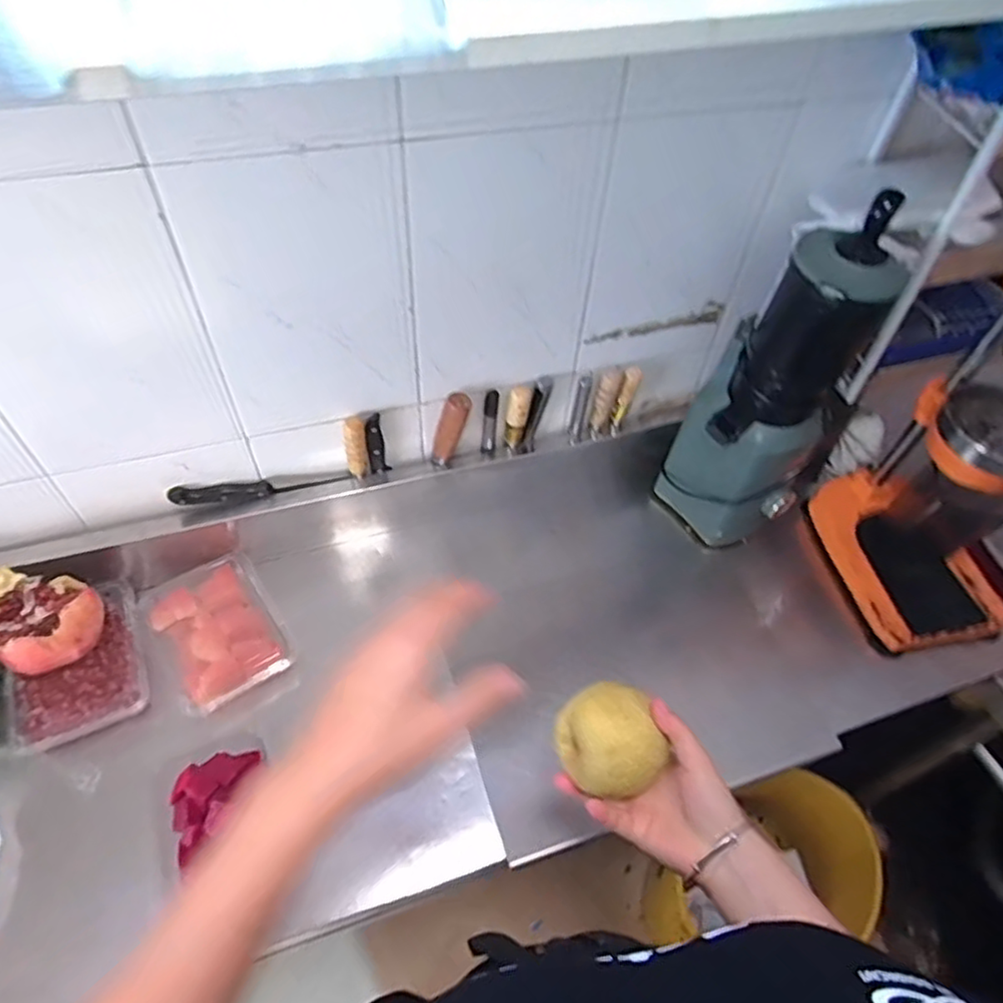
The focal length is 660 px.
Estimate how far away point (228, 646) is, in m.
0.751
